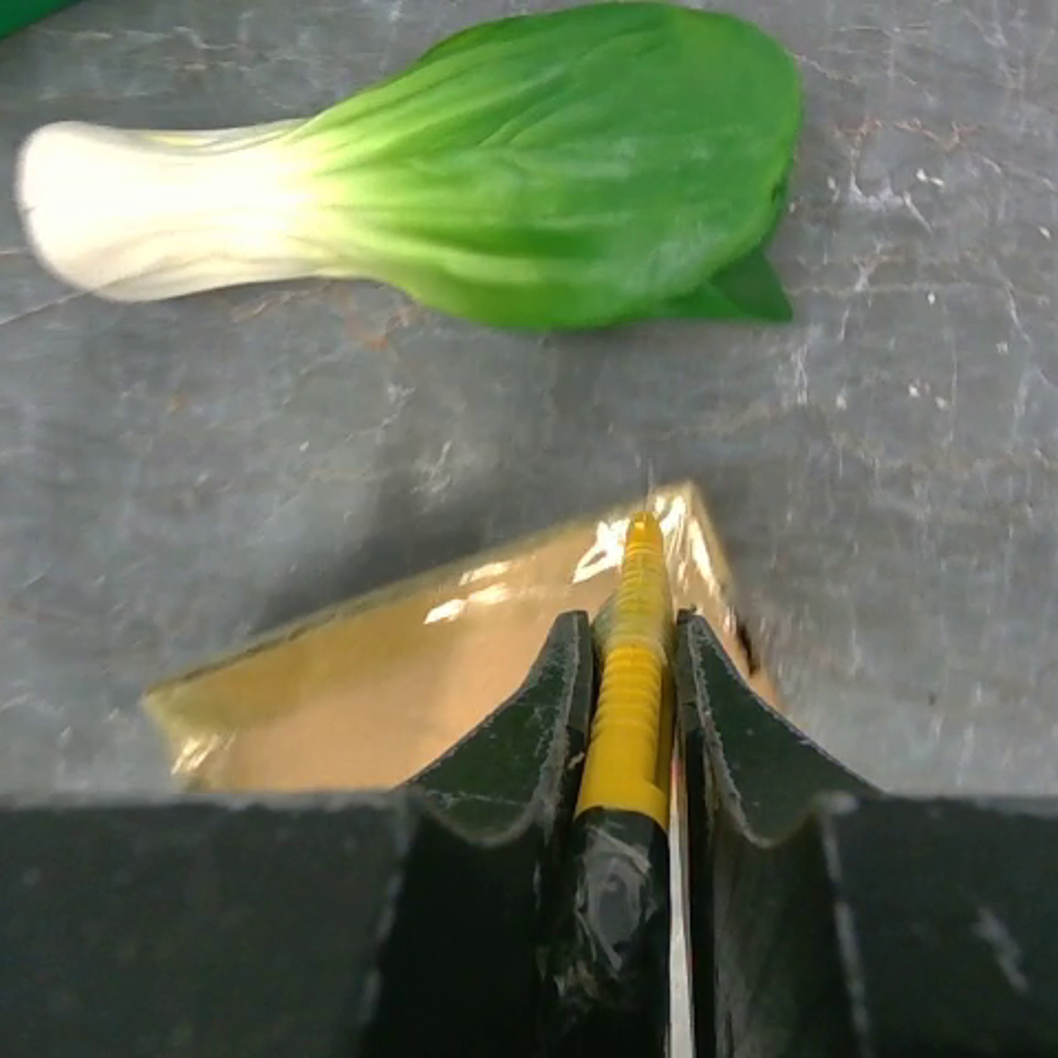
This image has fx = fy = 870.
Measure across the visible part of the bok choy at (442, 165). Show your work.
True size ≈ 22.7 cm
Edge pixels: (18, 165), (790, 165)
Size in the image = 790 - 18 = 772 px
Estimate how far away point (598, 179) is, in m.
0.229
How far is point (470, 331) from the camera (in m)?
0.305
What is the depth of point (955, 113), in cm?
29.7
